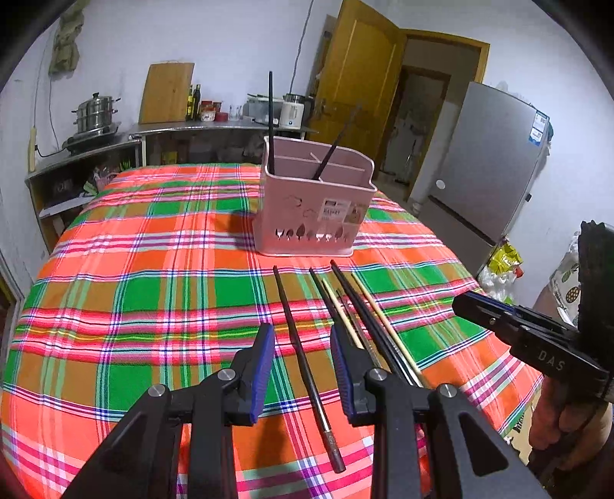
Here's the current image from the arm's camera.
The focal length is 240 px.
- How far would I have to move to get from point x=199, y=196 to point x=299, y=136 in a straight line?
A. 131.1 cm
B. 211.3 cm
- A.
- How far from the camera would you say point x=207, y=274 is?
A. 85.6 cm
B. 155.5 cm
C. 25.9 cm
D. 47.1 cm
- C.
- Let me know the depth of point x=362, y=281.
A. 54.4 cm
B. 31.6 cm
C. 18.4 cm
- B.
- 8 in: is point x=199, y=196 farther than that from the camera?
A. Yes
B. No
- A.
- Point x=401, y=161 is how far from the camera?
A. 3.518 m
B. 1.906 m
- A.
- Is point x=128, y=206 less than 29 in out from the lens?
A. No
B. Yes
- B.
